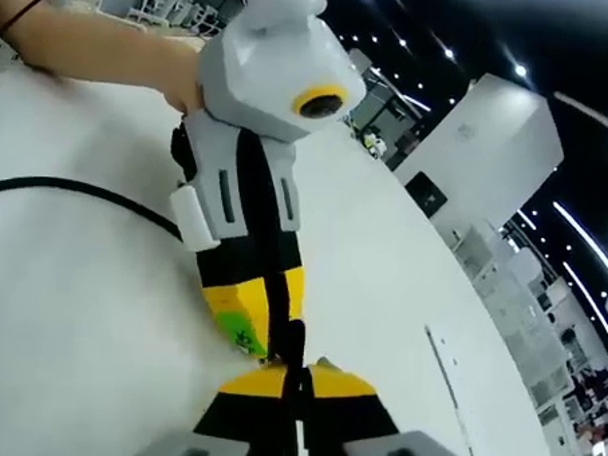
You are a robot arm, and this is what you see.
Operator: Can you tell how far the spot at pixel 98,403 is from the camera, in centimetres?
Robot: 7.5 cm
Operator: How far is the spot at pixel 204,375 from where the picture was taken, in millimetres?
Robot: 121 mm
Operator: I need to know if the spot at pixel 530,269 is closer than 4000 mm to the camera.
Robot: yes
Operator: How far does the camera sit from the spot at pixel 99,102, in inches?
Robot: 8.2 in
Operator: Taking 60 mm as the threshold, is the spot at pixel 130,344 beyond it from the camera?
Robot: yes
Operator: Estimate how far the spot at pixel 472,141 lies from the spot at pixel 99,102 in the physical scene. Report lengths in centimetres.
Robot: 329.3 cm
